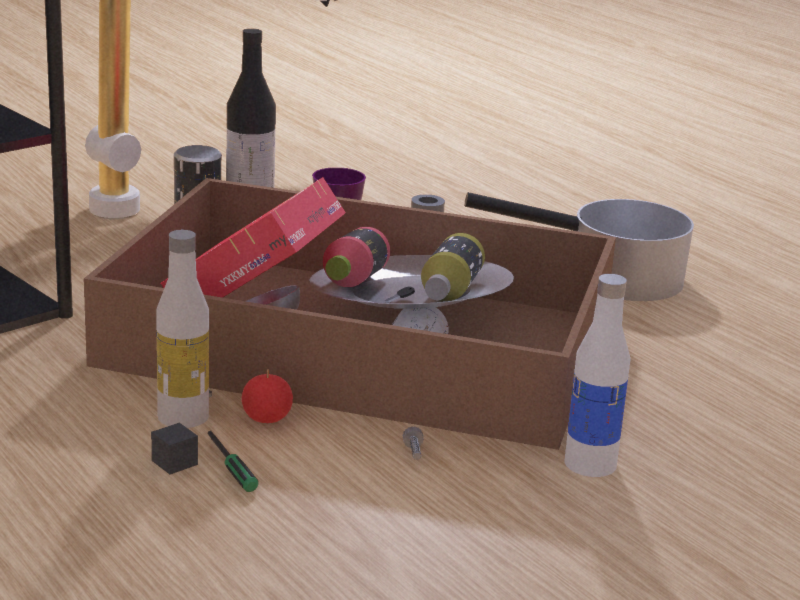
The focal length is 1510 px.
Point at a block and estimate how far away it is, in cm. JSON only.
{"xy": [174, 448], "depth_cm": 165.1}
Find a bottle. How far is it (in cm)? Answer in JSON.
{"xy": [251, 120], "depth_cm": 228.6}
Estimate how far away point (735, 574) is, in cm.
154.0
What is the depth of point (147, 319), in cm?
183.8
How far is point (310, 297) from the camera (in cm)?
211.1
